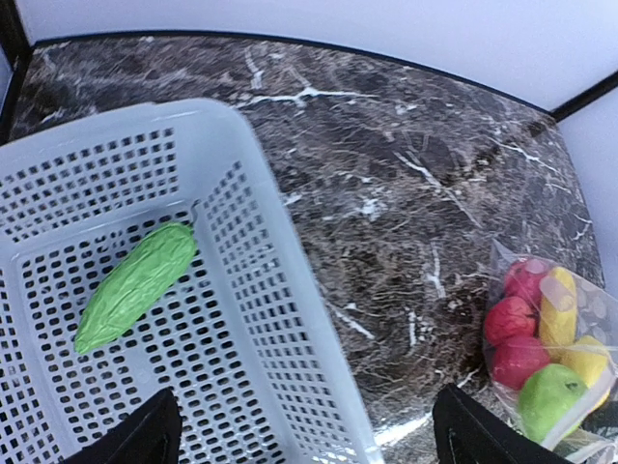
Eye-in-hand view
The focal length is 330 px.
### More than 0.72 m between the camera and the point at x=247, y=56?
no

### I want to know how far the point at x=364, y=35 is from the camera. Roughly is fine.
0.43 m

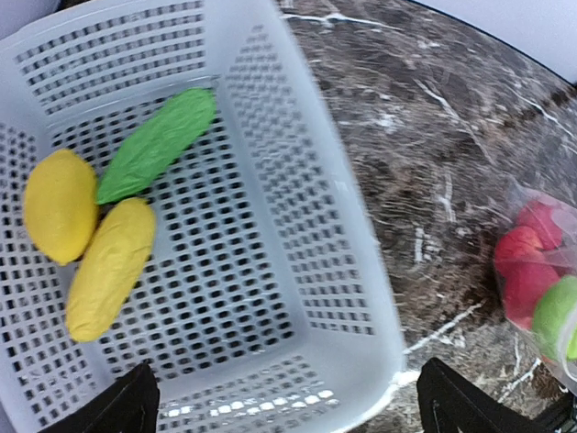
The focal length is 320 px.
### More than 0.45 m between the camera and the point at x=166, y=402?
no

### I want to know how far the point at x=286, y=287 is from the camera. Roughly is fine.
0.27 m

